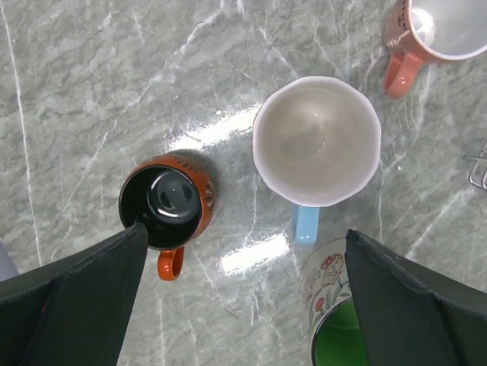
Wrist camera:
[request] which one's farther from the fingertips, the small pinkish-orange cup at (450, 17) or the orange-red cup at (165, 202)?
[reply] The small pinkish-orange cup.
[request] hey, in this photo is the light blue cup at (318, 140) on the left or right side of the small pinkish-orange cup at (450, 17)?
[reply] Left.
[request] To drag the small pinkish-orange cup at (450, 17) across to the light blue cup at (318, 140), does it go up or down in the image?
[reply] Down.
